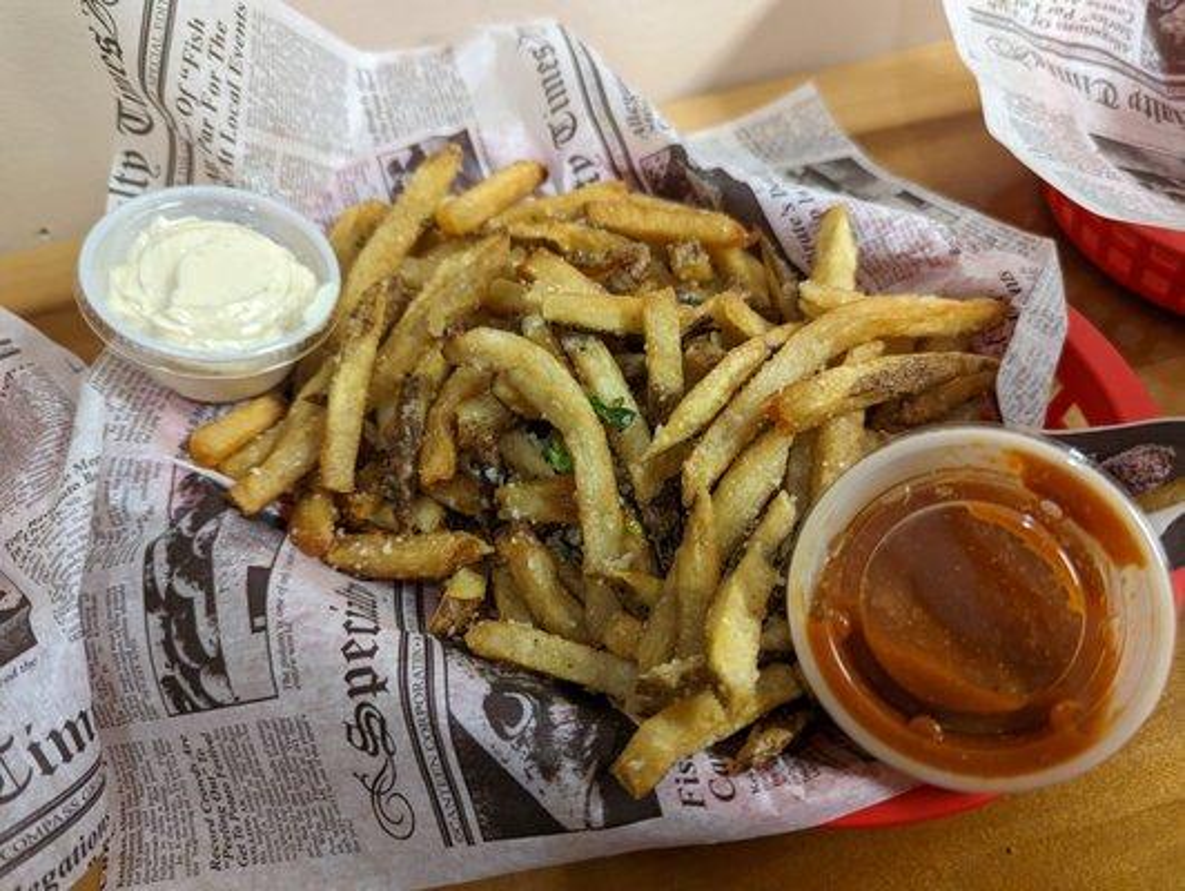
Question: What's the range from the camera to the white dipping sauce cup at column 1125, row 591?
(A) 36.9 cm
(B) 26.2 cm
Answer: (A) 36.9 cm

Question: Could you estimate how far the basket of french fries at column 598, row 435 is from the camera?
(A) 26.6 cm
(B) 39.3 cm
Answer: (B) 39.3 cm

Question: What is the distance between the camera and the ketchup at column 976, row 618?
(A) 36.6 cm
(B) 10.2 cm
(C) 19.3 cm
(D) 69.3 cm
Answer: (A) 36.6 cm

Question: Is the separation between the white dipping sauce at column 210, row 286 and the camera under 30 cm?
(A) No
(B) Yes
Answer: (A) No

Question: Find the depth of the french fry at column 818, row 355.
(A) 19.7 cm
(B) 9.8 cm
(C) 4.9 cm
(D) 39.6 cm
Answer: (D) 39.6 cm

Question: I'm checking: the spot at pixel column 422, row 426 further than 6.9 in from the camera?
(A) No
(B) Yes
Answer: (B) Yes

